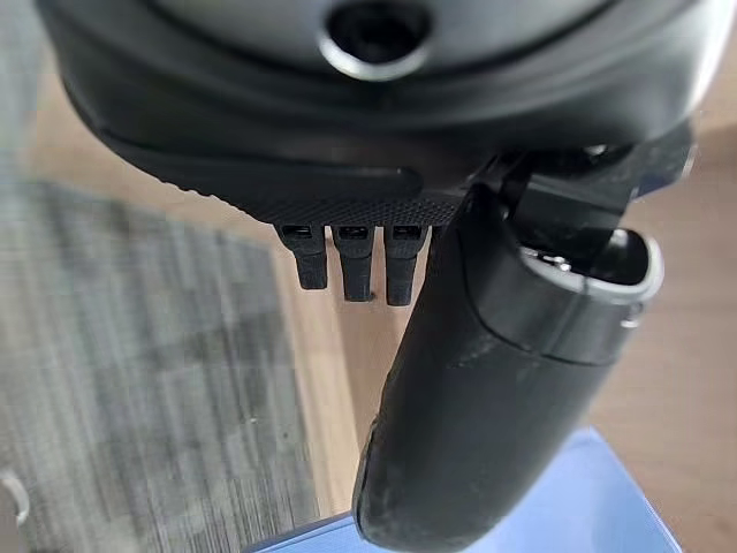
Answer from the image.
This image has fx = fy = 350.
Q: Quick one: depth of the point at (319, 224)?
A: 95 mm
Q: From where this photo was taken, how far away is the point at (118, 484)?
A: 543 mm
Q: What depth would a depth sensor at the camera report for the point at (251, 424)?
A: 732 mm
Q: What's nearer the camera in this picture, the point at (333, 221) or the point at (156, 339)?
A: the point at (333, 221)
